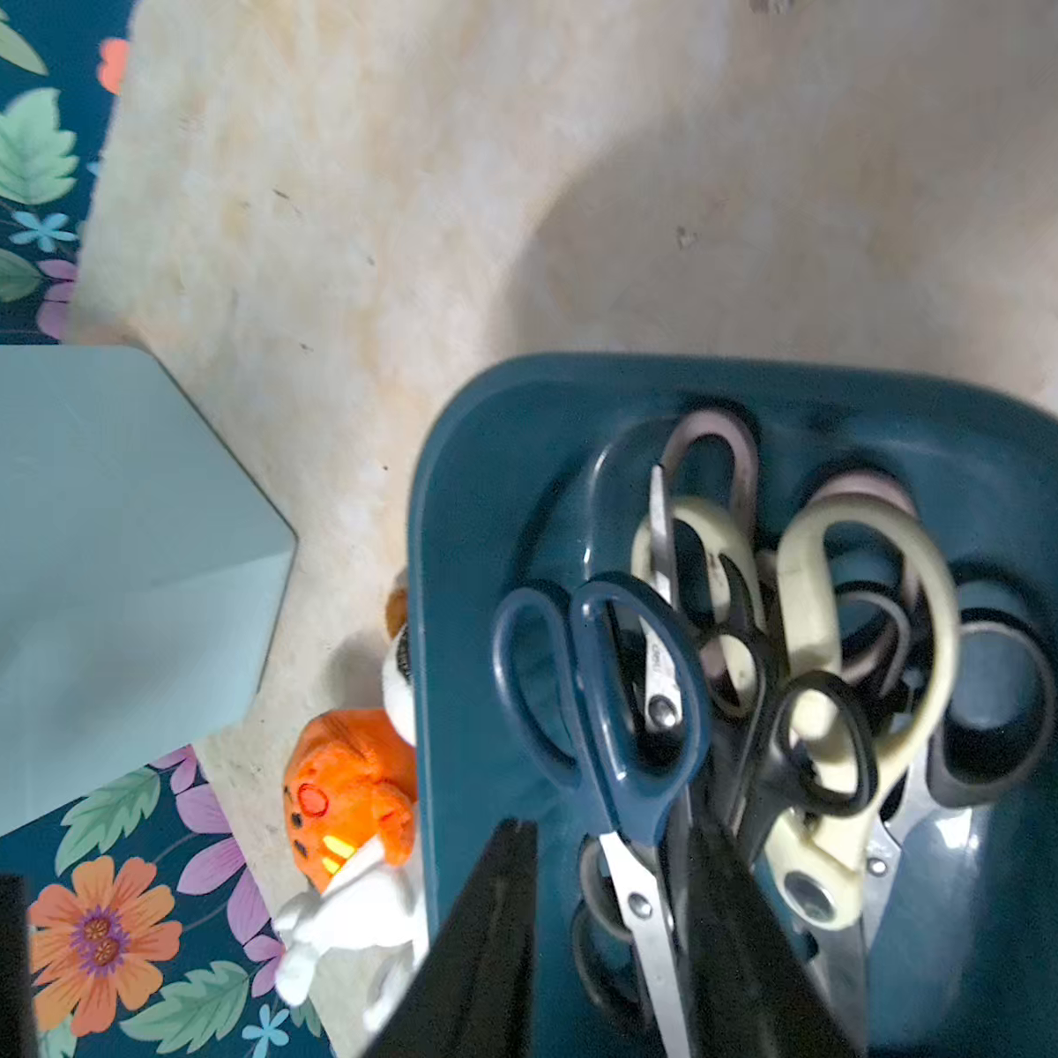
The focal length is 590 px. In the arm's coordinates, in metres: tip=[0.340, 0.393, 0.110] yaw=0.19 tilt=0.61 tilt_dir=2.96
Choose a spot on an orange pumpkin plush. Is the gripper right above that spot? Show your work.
Orange pumpkin plush: at (347, 787)
Going straight down, the gripper lands at: (737, 679)
Offset right in the image ~ -0.142 m
Offset up in the image ~ -0.079 m
Image right, in the arm's axes = (cos(yaw), sin(yaw)) = (cos(0.19), sin(0.19)) = (0.982, 0.189)
Image up, in the arm's axes = (-sin(yaw), cos(yaw)) = (-0.189, 0.982)
Move = offset right * image right + offset up * image up = -0.142 * (0.982, 0.189) + (-0.079) * (-0.189, 0.982) = (-0.125, -0.104) m
Goal = tip + move = (0.340, 0.393) + (-0.125, -0.104) = (0.215, 0.289) m
Distance to move = sqrt((-0.125)**2 + (-0.104)**2) = 0.163 m
Lined up (within 0.02 m)? 0.163 >= 0.02, so no
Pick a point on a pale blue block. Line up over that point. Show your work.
Pale blue block: at (12, 553)
Going straight down, the gripper lands at: (737, 679)
Offset right in the image ~ -0.258 m
Offset up in the image ~ 0.004 m
Image right, in the arm's axes = (cos(yaw), sin(yaw)) = (cos(0.19), sin(0.19)) = (0.982, 0.189)
Image up, in the arm's axes = (-sin(yaw), cos(yaw)) = (-0.189, 0.982)
Move = offset right * image right + offset up * image up = -0.258 * (0.982, 0.189) + 0.004 * (-0.189, 0.982) = (-0.254, -0.045) m
Goal = tip + move = (0.340, 0.393) + (-0.254, -0.045) = (0.086, 0.348) m
Distance to move = sqrt((-0.254)**2 + (-0.045)**2) = 0.258 m
Lined up before the move (within 0.02 m)? 0.258 >= 0.02, so no
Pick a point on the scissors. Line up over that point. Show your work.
Scissors: at (623, 795)
Going straight down, the gripper lands at: (737, 679)
Offset right in the image ~ -0.022 m
Offset up in the image ~ -0.031 m
Image right, in the arm's axes = (cos(yaw), sin(yaw)) = (cos(0.19), sin(0.19)) = (0.982, 0.189)
Image up, in the arm's axes = (-sin(yaw), cos(yaw)) = (-0.189, 0.982)
Move = offset right * image right + offset up * image up = -0.022 * (0.982, 0.189) + (-0.031) * (-0.189, 0.982) = (-0.016, -0.035) m
Goal = tip + move = (0.340, 0.393) + (-0.016, -0.035) = (0.324, 0.358) m
Distance to move = sqrt((-0.016)**2 + (-0.035)**2) = 0.038 m
Lined up before the move (within 0.02 m)? 0.038 >= 0.02, so no
